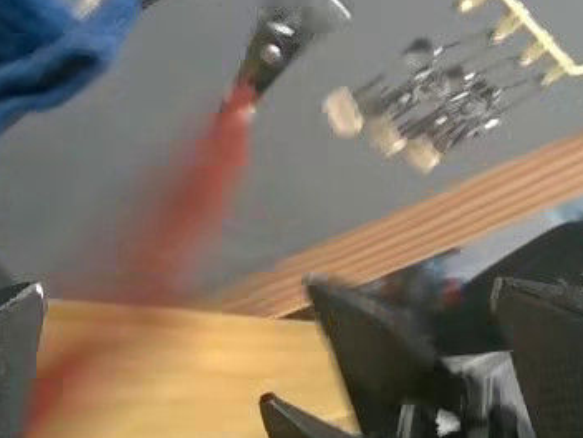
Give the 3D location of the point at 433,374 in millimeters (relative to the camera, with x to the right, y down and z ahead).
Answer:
(46, 51, 219)

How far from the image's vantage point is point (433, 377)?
0.720ft

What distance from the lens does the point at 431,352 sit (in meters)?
0.221

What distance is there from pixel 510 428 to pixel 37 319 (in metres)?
0.156

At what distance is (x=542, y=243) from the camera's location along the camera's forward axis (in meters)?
0.227

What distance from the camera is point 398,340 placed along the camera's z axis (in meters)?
0.218

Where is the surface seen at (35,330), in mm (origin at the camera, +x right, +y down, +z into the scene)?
(-40, 17, 97)

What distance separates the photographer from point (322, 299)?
21.5 centimetres

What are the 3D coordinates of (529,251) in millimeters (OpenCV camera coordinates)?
(79, 11, 227)

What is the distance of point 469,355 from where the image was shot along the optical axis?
21.7 cm

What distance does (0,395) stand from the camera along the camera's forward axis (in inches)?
3.07

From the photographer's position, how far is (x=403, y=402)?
22.1cm

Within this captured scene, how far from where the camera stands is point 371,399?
221 mm
